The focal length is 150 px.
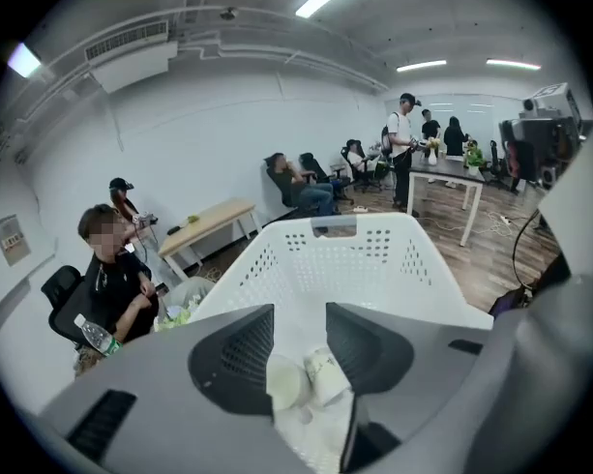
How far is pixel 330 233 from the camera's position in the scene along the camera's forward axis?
81.97 inches

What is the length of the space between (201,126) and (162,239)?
1.687 meters

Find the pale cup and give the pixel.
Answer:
(284, 381)

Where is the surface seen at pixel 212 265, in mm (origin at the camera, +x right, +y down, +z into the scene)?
(-1261, 433, 2000)

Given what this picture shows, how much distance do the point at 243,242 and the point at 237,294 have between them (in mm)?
2341

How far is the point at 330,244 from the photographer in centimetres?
27.1

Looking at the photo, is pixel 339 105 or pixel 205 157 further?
pixel 339 105

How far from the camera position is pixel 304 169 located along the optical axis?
105.78 inches

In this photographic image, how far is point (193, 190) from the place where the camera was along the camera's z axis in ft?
5.736

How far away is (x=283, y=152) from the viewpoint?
235.1cm

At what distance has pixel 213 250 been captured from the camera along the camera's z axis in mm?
2162

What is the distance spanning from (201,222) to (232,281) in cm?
148.8

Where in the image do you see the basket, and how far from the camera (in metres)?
[356,253], 0.264 metres

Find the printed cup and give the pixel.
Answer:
(329,372)

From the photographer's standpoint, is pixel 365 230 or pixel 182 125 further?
pixel 182 125

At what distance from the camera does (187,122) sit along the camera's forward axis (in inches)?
53.93

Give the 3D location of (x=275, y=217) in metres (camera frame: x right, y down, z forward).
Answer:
(-0.395, -0.369, 2.680)

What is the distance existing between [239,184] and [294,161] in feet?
3.677

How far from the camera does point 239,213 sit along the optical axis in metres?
1.316

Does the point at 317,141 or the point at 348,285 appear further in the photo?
the point at 317,141
